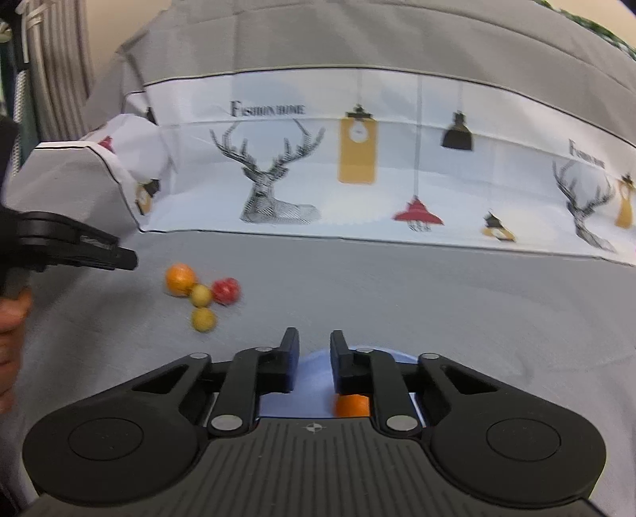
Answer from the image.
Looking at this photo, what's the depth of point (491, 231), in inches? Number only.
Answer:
16
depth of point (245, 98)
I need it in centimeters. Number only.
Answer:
44
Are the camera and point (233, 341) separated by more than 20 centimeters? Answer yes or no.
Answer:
Yes
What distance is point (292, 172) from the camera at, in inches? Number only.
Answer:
19
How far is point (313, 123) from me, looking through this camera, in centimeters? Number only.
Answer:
46
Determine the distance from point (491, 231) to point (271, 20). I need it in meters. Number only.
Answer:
0.51
